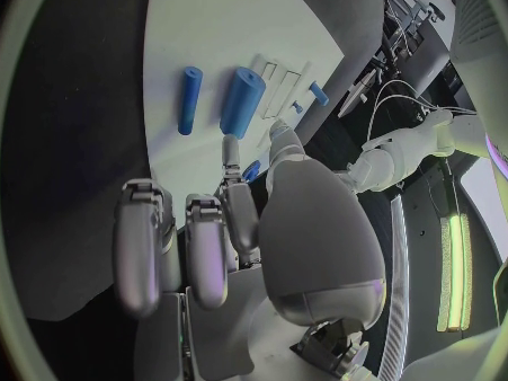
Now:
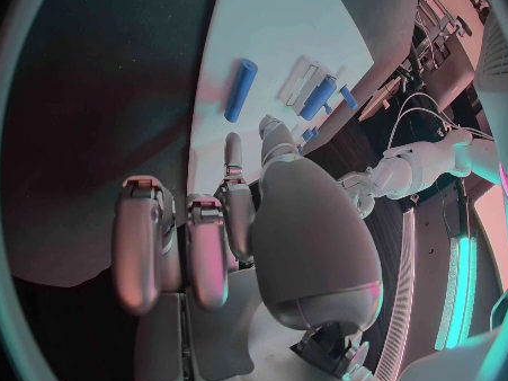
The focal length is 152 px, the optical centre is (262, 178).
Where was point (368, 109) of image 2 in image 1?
[347, 105]
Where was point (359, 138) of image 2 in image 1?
[341, 134]
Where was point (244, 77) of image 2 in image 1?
[190, 84]
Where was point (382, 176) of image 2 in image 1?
[361, 171]
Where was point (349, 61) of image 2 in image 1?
[315, 55]
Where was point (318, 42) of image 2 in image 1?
[274, 38]
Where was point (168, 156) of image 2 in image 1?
[129, 176]
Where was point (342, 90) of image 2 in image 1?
[312, 87]
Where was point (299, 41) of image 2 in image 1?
[250, 39]
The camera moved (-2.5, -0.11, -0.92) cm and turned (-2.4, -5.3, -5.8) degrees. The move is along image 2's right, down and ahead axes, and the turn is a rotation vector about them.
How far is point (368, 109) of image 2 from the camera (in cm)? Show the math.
Match in image 1: (347, 105)
Lens distortion: too large to triangulate
Depth ≈ 165.4 cm
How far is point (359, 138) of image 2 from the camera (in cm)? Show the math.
Match in image 1: (341, 134)
Lens distortion: too large to triangulate
Depth ≈ 208.2 cm
